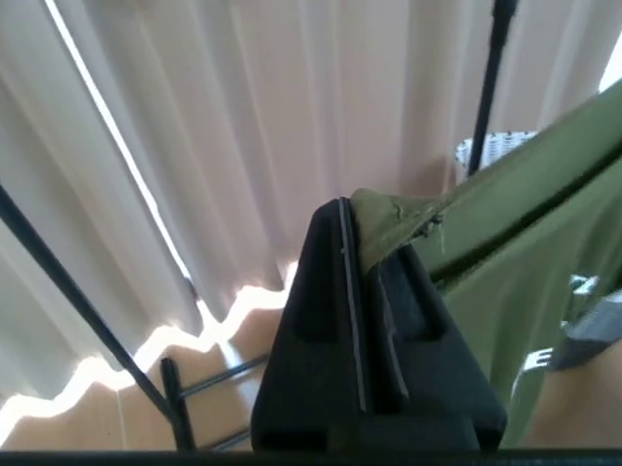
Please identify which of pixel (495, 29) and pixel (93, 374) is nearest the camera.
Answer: pixel (495, 29)
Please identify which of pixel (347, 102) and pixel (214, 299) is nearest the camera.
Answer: pixel (347, 102)
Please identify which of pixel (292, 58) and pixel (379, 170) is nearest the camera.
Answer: pixel (292, 58)
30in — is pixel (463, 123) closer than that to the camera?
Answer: no
